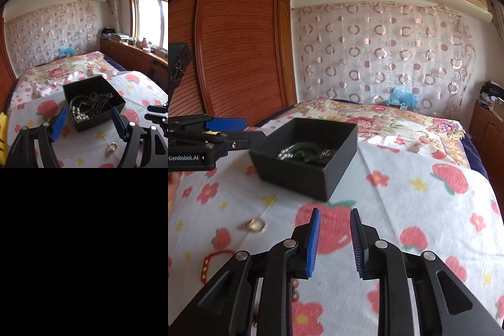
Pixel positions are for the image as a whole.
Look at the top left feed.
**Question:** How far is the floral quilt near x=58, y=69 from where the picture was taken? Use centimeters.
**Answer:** 104.7 cm

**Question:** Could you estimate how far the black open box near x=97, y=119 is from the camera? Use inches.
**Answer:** 6.1 in

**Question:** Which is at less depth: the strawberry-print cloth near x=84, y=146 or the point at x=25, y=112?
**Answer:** the strawberry-print cloth near x=84, y=146

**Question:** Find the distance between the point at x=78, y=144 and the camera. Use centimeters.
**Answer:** 14.5 cm

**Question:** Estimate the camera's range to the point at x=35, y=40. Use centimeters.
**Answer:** 138.2 cm

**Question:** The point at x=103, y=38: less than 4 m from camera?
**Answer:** yep

